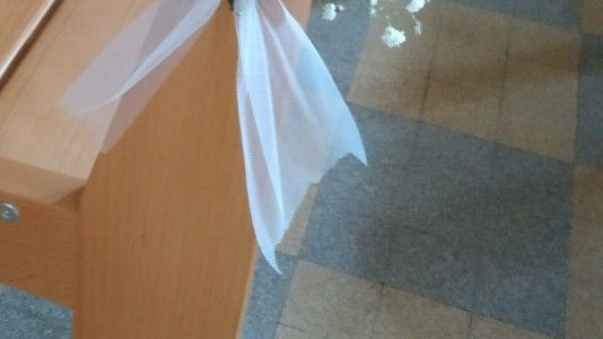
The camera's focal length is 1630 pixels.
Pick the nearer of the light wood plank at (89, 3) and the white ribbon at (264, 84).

Should be the white ribbon.

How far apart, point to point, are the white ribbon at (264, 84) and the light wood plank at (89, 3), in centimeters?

39.0 cm

